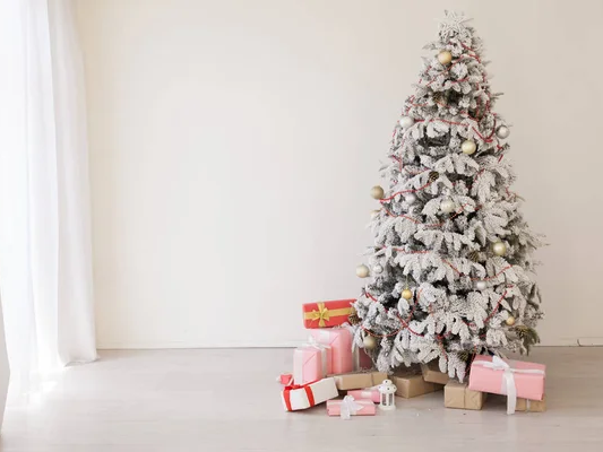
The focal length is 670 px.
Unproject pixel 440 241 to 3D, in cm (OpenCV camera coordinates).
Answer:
(59, 7, 286)

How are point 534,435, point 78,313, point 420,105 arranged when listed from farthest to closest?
1. point 78,313
2. point 420,105
3. point 534,435

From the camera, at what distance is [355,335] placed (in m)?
3.01

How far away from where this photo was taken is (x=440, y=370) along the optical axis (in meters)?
2.86

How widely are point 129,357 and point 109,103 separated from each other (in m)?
1.45

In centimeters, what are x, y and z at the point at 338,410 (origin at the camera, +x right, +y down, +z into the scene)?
(15, 75, 272)

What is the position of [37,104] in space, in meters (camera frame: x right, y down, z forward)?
(-1.26, -0.58, 3.17)

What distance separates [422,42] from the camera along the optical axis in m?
3.73

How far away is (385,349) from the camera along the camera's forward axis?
9.61 feet

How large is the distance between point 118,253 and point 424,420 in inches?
81.6

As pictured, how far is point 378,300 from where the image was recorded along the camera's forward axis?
299cm

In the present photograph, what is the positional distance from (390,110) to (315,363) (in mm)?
1565

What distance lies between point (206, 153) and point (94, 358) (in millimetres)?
1298

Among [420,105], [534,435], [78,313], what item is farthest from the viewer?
[78,313]

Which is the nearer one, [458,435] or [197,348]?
[458,435]

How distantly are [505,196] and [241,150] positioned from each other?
5.01ft

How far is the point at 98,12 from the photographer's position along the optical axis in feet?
12.5

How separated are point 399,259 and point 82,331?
1.81 m

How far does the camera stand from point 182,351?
12.4ft

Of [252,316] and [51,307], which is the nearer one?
[51,307]

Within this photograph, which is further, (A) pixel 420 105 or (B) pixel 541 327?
(B) pixel 541 327

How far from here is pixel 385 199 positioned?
10.1ft

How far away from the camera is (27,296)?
9.57 ft
